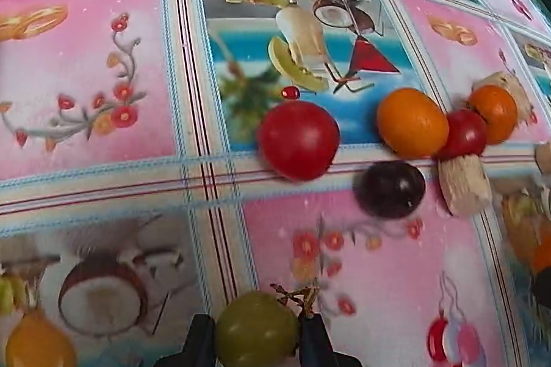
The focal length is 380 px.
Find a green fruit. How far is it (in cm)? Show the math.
Pixel: (257, 339)
Edges: (219, 361), (288, 307)
Apparent size = √((288 - 219)² + (361 - 307)²) = 88 px
Actual size ≈ 2.7 cm
Depth = focal length · actual size / apparent size = 380 · 2.7 / 88 = 11.7 cm
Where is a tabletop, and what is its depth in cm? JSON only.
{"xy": [165, 85], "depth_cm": 15.7}
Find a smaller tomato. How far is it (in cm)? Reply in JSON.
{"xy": [464, 131], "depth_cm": 16.2}
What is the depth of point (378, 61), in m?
0.194
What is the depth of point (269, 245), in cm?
14.7
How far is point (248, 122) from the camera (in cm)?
16.1
